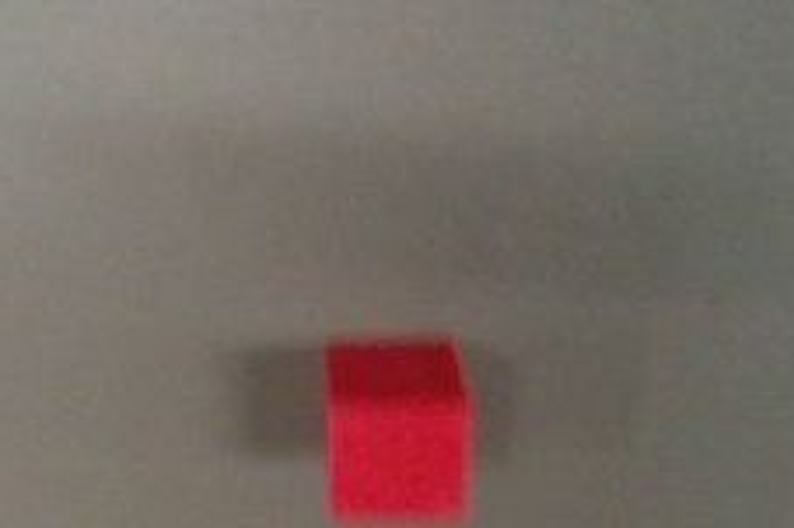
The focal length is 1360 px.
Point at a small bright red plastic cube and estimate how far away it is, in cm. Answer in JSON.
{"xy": [400, 424], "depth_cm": 32.9}
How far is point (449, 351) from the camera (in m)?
0.353
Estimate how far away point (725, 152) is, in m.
0.335
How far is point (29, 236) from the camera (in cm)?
34.5
